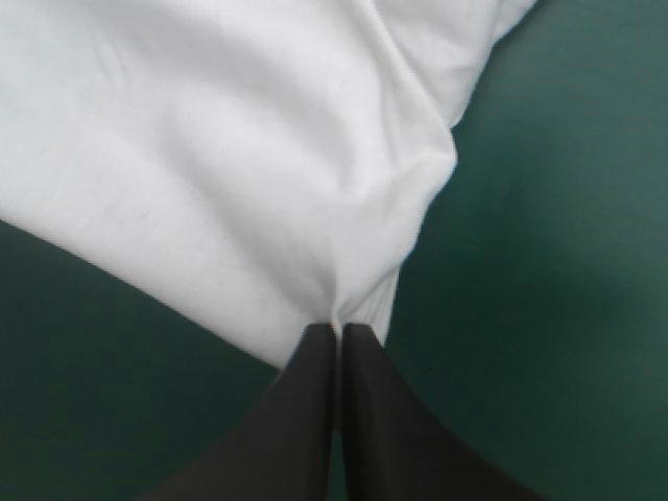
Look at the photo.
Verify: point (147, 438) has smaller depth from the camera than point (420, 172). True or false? false
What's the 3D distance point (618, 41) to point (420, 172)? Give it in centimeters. I get 5.9 cm.
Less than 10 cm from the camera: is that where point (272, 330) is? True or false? false
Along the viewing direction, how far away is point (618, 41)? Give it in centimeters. 13.0 cm.
